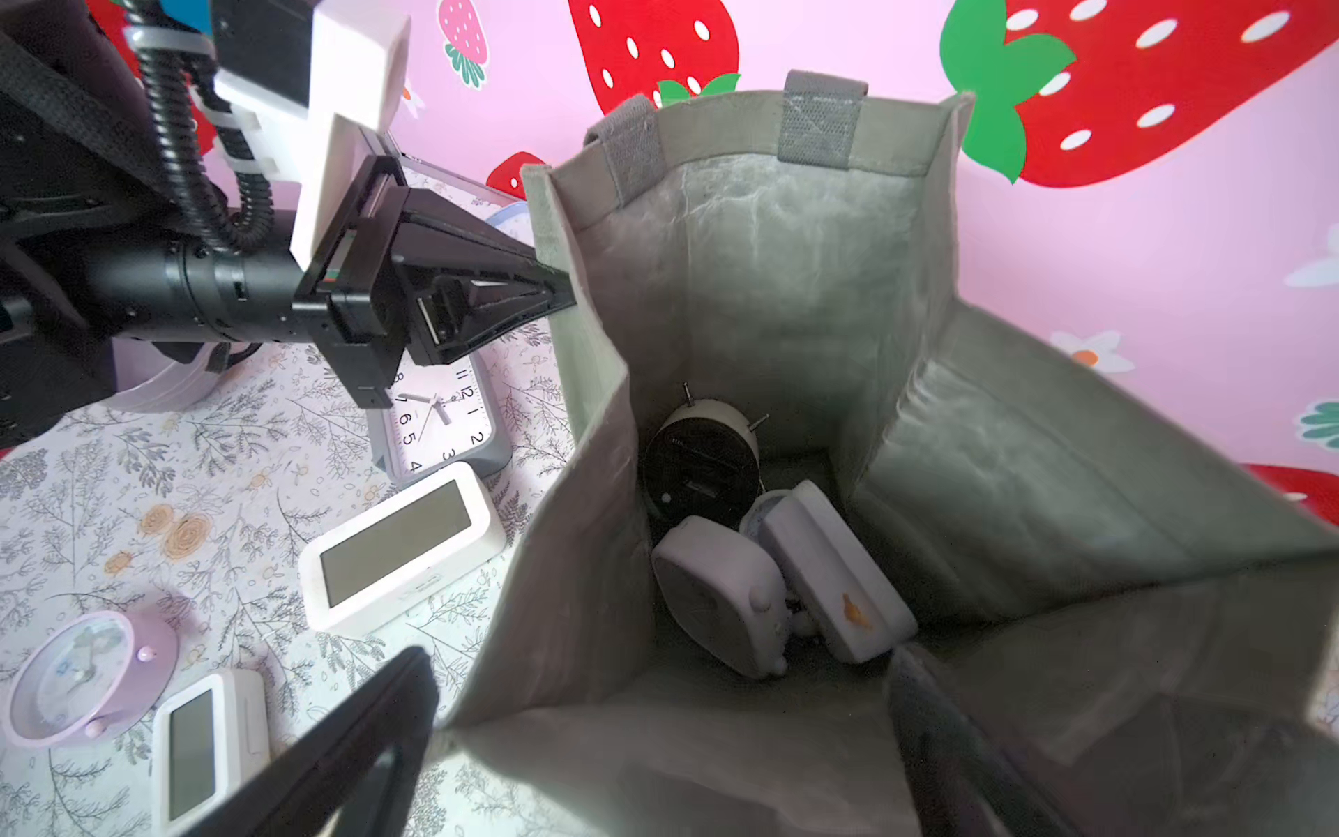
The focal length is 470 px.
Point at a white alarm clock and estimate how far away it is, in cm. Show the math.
Position in the image: (429, 533)
Endpoints: (370, 509), (422, 600)
Span in pixels = sqrt((422 - 370)**2 + (600 - 509)**2) = 105 px
Real span ~ 8.0 cm
Depth = focal length * real span / span in pixels = 470 * 8.0 / 105 = 35.8 cm
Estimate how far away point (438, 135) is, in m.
0.66
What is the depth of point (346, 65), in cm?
16.3
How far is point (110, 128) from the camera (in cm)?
16.2
